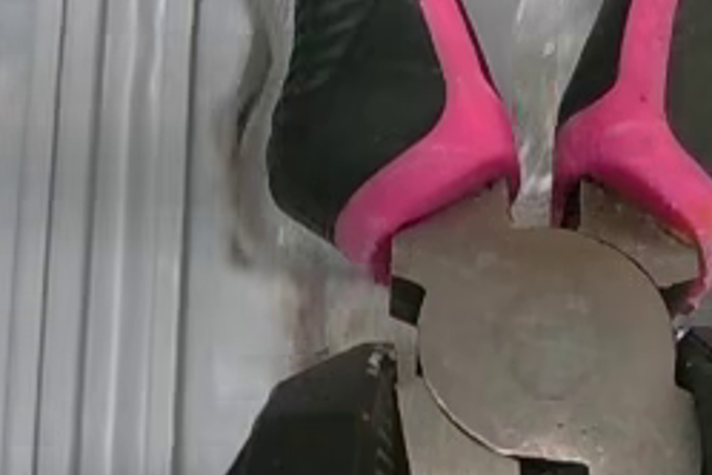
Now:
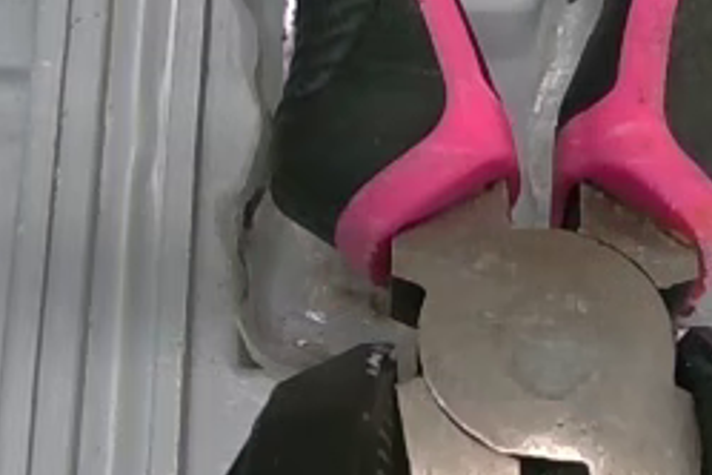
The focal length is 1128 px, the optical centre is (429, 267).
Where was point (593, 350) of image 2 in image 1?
moved
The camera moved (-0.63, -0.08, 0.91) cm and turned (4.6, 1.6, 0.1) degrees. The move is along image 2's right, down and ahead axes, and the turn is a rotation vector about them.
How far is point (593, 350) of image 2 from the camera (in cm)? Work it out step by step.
Match in image 1: it moved, so can't triangulate
Estimated depth ≈ 8.9 cm
